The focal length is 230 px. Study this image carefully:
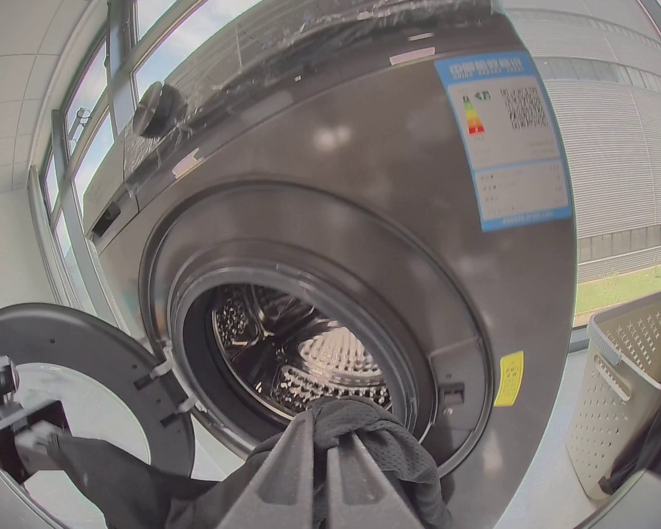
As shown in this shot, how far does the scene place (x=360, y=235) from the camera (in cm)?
16.5

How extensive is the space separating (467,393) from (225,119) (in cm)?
30.3

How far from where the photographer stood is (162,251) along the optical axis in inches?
9.35

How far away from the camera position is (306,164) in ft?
0.513

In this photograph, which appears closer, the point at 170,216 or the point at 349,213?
the point at 349,213

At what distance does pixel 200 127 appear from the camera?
0.548 ft

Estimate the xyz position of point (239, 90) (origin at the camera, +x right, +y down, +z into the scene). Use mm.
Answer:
(-66, -134, 147)

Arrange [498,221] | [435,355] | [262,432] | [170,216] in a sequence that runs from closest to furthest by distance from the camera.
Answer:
[498,221], [435,355], [170,216], [262,432]

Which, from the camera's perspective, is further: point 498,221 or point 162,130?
point 162,130

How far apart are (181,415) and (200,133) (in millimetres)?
404

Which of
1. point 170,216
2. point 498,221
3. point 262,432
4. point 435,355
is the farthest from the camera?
point 262,432

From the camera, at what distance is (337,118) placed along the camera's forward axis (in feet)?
0.464

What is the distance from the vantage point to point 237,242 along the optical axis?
0.663 feet

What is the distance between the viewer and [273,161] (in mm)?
163

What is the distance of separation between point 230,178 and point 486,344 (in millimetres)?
239

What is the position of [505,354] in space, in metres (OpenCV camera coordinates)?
(0.135, 0.065, 0.146)

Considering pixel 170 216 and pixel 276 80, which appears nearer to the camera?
pixel 276 80

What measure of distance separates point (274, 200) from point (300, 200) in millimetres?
22

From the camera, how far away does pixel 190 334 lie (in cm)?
28.8

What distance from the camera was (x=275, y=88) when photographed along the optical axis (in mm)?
144

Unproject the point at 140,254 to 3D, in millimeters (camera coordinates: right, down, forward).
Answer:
(-245, -18, 248)

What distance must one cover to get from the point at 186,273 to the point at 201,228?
63mm

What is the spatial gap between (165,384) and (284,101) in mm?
404
